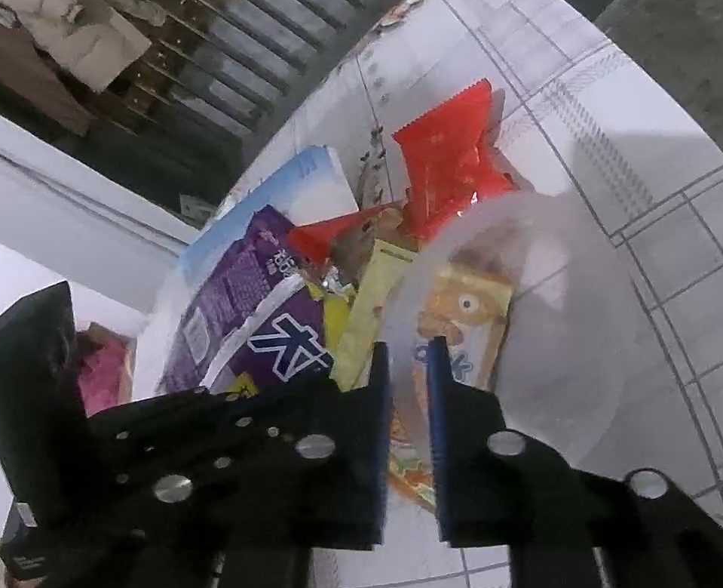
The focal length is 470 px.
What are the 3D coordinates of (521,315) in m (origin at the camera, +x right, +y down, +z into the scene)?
(0.063, 0.009, 0.177)

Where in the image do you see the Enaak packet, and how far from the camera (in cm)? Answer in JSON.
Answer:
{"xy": [464, 319], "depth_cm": 17.3}

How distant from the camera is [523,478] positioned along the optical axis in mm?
71

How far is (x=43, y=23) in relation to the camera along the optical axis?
130.2 centimetres

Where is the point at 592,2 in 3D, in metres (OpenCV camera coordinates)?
(0.509, -0.645, 0.794)

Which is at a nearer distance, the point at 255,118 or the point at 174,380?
the point at 174,380

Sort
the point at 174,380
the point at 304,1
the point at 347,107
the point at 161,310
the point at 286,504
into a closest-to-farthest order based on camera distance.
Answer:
the point at 286,504, the point at 174,380, the point at 347,107, the point at 161,310, the point at 304,1

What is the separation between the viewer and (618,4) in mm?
774

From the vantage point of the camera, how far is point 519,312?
0.18m

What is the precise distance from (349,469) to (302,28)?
2.51m

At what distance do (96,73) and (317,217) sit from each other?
1.83 meters

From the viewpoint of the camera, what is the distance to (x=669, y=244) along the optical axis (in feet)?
0.46

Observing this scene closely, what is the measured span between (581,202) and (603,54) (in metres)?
0.09

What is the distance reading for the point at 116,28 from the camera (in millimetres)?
1485

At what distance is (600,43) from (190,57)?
249.6 cm

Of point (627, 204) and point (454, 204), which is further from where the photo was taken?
point (454, 204)

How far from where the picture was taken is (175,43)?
207.5 centimetres

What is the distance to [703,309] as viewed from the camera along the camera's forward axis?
4.82 inches

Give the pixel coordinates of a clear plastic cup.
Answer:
(562, 319)
